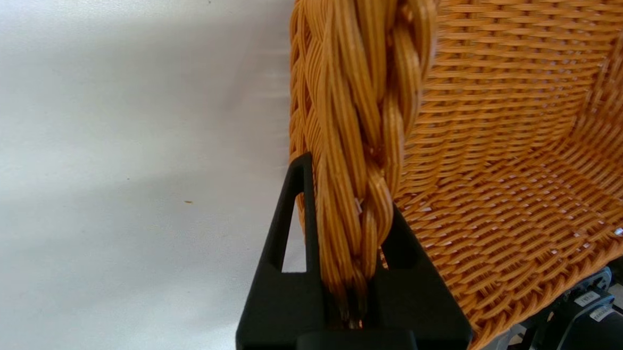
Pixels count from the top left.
[request] Measure the surface at (149, 111) to the surface at (119, 211), straight line.
[reply] 1.7 inches
[request] Range to the surface at (149, 111)?
[reply] 5.0 inches
[request] What distance separates the surface at (137, 9) from the camera?
[reply] 4.5 inches
